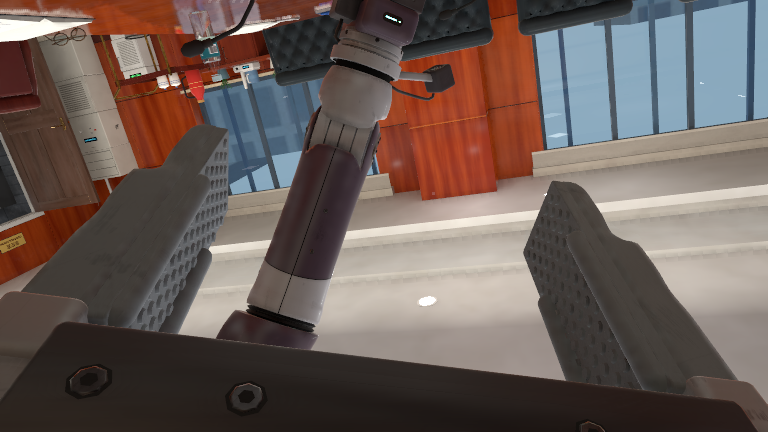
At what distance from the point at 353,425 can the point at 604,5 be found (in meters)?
3.254

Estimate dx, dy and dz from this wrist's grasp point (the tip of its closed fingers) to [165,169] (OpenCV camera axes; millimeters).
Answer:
(-51, -4, -38)

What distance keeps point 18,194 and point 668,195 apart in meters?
8.663

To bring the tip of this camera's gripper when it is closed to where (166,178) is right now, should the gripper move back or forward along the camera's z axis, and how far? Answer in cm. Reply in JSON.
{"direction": "back", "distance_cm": 4.1}

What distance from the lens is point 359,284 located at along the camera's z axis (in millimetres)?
4776

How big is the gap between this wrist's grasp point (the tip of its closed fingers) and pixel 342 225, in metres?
0.319

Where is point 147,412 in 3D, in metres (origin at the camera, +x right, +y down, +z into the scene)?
(-0.026, 0.022, 0.055)

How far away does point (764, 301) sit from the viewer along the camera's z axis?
3.260m

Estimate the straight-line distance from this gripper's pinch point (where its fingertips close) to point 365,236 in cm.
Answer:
497.5

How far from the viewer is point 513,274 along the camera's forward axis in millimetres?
4330

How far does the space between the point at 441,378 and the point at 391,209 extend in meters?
5.495

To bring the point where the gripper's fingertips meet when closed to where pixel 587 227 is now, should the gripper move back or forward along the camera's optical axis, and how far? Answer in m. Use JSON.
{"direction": "back", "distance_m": 0.024}

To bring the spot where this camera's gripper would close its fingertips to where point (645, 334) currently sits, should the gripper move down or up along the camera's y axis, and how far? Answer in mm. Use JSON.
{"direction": "down", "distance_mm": 29}

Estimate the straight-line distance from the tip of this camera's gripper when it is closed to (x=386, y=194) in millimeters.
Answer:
5948

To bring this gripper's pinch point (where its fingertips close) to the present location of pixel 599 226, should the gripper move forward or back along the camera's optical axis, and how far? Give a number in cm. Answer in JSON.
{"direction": "back", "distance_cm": 2.3}

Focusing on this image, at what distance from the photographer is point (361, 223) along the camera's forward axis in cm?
530.0

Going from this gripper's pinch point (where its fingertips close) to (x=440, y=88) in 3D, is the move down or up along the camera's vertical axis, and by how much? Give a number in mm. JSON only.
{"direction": "up", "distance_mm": 127}

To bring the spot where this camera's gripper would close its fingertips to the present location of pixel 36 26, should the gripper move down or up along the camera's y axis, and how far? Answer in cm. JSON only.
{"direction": "up", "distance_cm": 47.3}

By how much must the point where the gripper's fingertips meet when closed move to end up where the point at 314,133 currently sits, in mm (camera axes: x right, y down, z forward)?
(-66, -71, 318)

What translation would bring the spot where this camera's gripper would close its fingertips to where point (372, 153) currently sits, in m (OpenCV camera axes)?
(-0.012, -0.054, 0.333)
